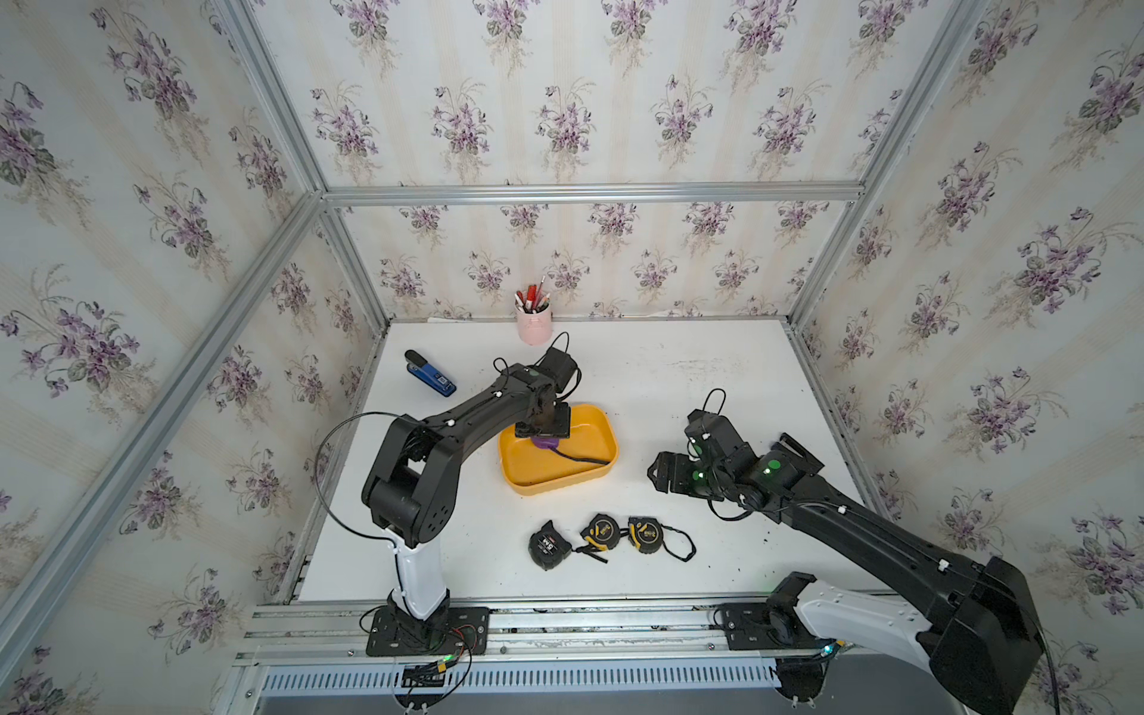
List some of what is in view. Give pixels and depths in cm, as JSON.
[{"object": "black tape measure with strap", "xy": [548, 549], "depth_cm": 80.0}, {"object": "red pens in cup", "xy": [533, 302], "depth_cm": 114.0}, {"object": "blue black stapler", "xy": [417, 366], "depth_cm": 106.8}, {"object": "pink pen holder cup", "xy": [535, 328], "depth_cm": 112.1}]
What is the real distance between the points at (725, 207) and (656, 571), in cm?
81.5
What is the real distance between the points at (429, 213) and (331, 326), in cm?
35.8
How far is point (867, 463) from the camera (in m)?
1.002
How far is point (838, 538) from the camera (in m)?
0.503
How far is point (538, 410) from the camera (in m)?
0.694
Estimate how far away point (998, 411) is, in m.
0.702
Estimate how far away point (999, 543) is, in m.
0.700
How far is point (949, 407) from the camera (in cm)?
78.4
